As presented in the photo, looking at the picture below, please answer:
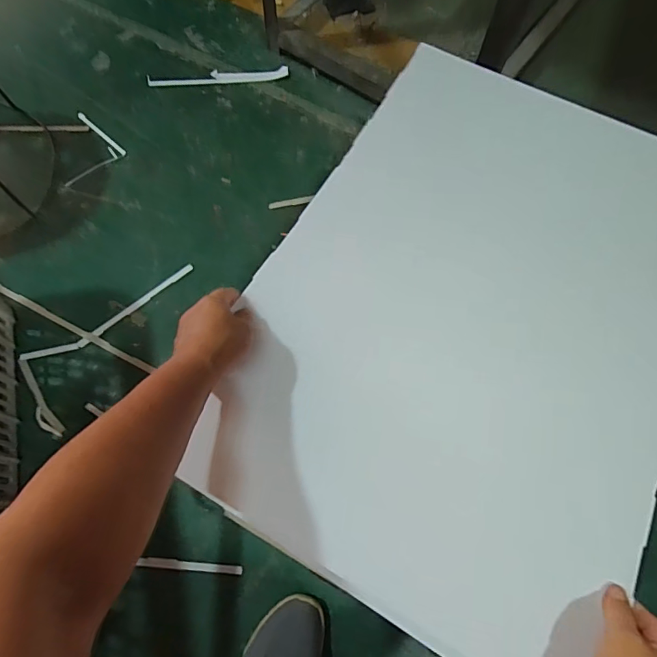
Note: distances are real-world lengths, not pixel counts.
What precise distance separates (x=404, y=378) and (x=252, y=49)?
853mm

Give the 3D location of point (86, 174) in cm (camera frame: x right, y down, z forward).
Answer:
(-48.9, -31.2, 89.9)

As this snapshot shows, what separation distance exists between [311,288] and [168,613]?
518 mm

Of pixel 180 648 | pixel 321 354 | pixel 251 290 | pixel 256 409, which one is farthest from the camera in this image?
pixel 180 648

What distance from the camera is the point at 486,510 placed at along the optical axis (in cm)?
53.2

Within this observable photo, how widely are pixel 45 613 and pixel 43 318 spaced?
2.376 feet

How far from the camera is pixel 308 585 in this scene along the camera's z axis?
0.657m

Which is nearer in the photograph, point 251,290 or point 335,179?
point 251,290

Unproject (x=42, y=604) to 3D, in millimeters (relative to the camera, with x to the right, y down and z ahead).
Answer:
(-123, 119, 192)

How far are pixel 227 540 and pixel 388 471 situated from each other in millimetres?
285

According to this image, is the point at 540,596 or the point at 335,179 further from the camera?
the point at 335,179

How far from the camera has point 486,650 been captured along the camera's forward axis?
466 millimetres

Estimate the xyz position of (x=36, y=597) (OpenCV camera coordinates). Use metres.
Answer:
(-0.125, 0.115, 0.191)

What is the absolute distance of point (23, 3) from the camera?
3.463 feet

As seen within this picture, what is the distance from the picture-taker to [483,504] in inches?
21.12

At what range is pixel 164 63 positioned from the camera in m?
1.002

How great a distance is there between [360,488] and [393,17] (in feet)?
3.602

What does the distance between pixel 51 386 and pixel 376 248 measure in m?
0.607

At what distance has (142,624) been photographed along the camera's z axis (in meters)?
0.639

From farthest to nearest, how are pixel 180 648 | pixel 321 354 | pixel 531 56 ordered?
pixel 531 56 > pixel 180 648 > pixel 321 354

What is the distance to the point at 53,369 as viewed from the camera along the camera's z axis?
774mm

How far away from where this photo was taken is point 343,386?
0.579m

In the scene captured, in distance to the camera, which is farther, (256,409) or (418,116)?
(418,116)
